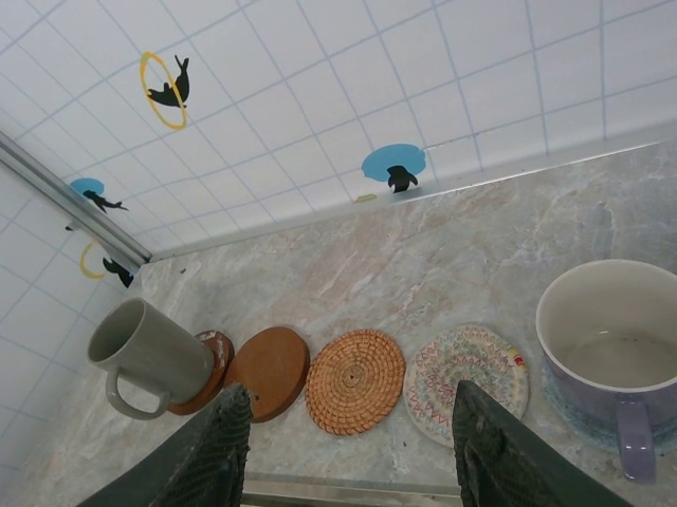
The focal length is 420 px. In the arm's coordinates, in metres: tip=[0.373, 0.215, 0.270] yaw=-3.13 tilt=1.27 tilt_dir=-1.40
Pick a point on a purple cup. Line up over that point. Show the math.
Purple cup: pixel (607, 314)
Going straight down, the gripper lands: below the picture
Offset right in the picture ≈ 0.093 m
Offset up in the picture ≈ 0.135 m
Picture right, in the arm's axes = (cos(yaw), sin(yaw)) = (cos(-3.13), sin(-3.13)) = (-1.000, -0.012)
Picture up, in the arm's axes = (-sin(yaw), cos(yaw)) = (0.012, -1.000)
Move = offset right × picture right + offset up × picture up = 0.093 × (-1.000, -0.012) + 0.135 × (0.012, -1.000) = (-0.091, -0.136) m
New position = tip + move = (0.373, 0.215) + (-0.091, -0.136) = (0.282, 0.079) m
Distance to move = √((-0.091)² + (-0.136)²) = 0.164 m
Lined up before the move (within 0.02 m)? 0.164 ≥ 0.02, so no
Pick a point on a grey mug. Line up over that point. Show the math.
Grey mug: pixel (140, 345)
Going straight down, the gripper lands: below the picture
Offset right in the picture ≈ -0.315 m
Offset up in the picture ≈ 0.186 m
Picture right, in the arm's axes = (cos(yaw), sin(yaw)) = (cos(-3.13), sin(-3.13)) = (-1.000, -0.012)
Picture up, in the arm's axes = (-sin(yaw), cos(yaw)) = (0.012, -1.000)
Move = offset right × picture right + offset up × picture up = -0.315 × (-1.000, -0.012) + 0.186 × (0.012, -1.000) = (0.317, -0.182) m
New position = tip + move = (0.373, 0.215) + (0.317, -0.182) = (0.690, 0.033) m
Distance to move = √(0.317² + (-0.182)²) = 0.366 m
Lined up before the move (within 0.02 m)? 0.366 ≥ 0.02, so no
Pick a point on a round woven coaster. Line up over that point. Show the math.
Round woven coaster: pixel (355, 375)
Going straight down, the gripper lands: below the picture
Offset right in the picture ≈ -0.125 m
Offset up in the picture ≈ 0.158 m
Picture right, in the arm's axes = (cos(yaw), sin(yaw)) = (cos(-3.13), sin(-3.13)) = (-1.000, -0.012)
Picture up, in the arm's axes = (-sin(yaw), cos(yaw)) = (0.012, -1.000)
Move = offset right × picture right + offset up × picture up = -0.125 × (-1.000, -0.012) + 0.158 × (0.012, -1.000) = (0.127, -0.157) m
New position = tip + move = (0.373, 0.215) + (0.127, -0.157) = (0.500, 0.058) m
Distance to move = √(0.127² + (-0.157)²) = 0.202 m
Lined up before the move (within 0.02 m)? 0.202 ≥ 0.02, so no
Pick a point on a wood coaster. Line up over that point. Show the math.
Wood coaster: pixel (271, 363)
Going straight down, the gripper lands: below the picture
Offset right in the picture ≈ -0.227 m
Offset up in the picture ≈ 0.194 m
Picture right, in the arm's axes = (cos(yaw), sin(yaw)) = (cos(-3.13), sin(-3.13)) = (-1.000, -0.012)
Picture up, in the arm's axes = (-sin(yaw), cos(yaw)) = (0.012, -1.000)
Move = offset right × picture right + offset up × picture up = -0.227 × (-1.000, -0.012) + 0.194 × (0.012, -1.000) = (0.229, -0.191) m
New position = tip + move = (0.373, 0.215) + (0.229, -0.191) = (0.602, 0.024) m
Distance to move = √(0.229² + (-0.191)²) = 0.298 m
Lined up before the move (within 0.02 m)? 0.298 ≥ 0.02, so no
